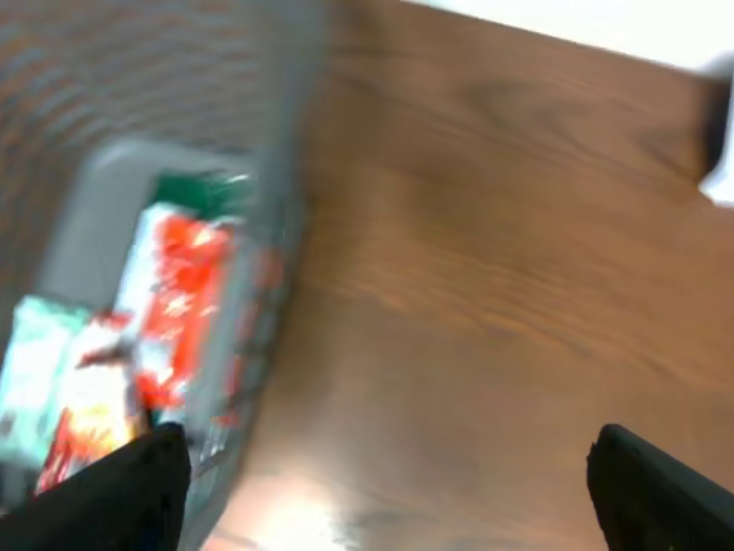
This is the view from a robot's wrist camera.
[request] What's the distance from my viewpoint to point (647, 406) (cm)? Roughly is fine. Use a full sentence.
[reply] As far as I can tell, point (647, 406) is 48 cm from the camera.
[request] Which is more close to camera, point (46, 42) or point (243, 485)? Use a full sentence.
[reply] Depth-wise, of point (46, 42) and point (243, 485), the nearer is point (46, 42).
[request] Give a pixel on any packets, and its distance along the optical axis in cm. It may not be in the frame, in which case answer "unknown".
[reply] (175, 306), 44 cm
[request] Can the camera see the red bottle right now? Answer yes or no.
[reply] no
